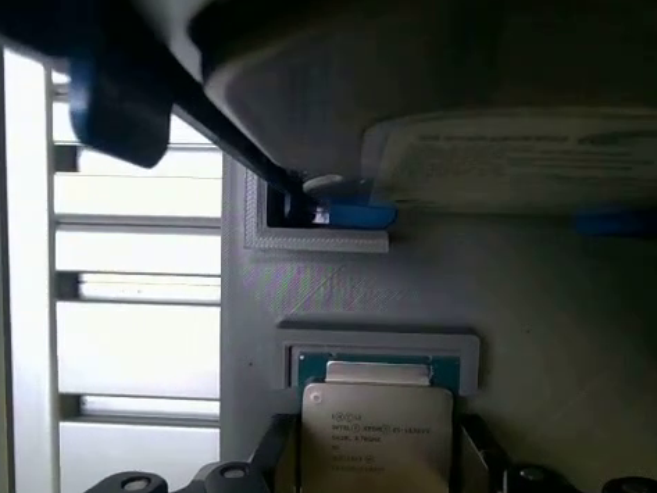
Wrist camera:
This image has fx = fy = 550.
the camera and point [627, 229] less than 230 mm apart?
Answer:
Yes.
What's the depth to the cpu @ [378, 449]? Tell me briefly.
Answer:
The cpu @ [378, 449] sits 141 mm from the camera.
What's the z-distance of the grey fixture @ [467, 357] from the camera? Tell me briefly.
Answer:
The distance from the camera to the grey fixture @ [467, 357] is 147 mm.
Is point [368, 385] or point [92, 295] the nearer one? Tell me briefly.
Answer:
The nearer to the camera, of point [368, 385] and point [92, 295], is point [368, 385].
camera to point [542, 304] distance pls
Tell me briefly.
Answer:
From where the picture was taken, point [542, 304] is about 156 mm away.
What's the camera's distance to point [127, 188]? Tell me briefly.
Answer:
The distance between the lens and point [127, 188] is 168 mm.
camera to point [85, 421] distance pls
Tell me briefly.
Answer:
Along the camera's viewing axis, point [85, 421] is 172 mm out.
